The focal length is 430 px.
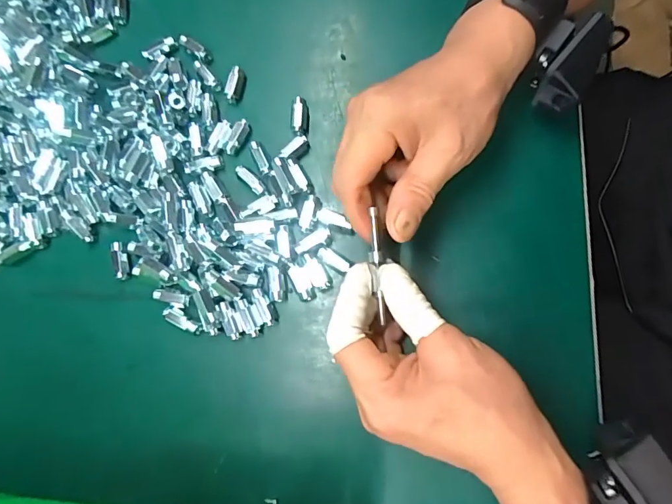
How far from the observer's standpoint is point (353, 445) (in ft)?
0.928

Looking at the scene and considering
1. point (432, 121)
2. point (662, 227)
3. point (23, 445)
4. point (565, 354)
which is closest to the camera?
point (432, 121)

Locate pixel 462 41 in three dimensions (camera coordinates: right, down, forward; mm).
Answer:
(78, -129, 257)

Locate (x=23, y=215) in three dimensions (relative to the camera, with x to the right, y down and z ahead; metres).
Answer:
(-0.236, -0.028, 0.334)

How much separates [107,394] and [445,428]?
24.0cm

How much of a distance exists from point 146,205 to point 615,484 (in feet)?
1.114

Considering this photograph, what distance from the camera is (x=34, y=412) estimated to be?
315mm

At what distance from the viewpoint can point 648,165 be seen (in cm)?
42.3

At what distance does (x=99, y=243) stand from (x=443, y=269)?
0.841 ft

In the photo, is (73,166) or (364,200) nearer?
(364,200)

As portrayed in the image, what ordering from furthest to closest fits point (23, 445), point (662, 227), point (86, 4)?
point (662, 227) > point (86, 4) > point (23, 445)

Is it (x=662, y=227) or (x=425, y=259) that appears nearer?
(x=425, y=259)

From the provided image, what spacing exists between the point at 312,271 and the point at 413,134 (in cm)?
11.6

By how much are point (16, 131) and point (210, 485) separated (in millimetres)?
301

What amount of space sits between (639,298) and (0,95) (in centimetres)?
58.7

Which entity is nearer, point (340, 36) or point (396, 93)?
point (396, 93)

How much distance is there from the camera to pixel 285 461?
28.4 cm

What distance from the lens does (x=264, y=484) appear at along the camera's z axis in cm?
28.2

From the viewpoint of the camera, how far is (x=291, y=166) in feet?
1.026

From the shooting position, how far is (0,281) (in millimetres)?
335

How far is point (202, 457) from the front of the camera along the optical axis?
29.1 centimetres

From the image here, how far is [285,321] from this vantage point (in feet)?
0.995

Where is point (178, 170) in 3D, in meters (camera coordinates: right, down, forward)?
(-0.118, -0.062, 0.326)
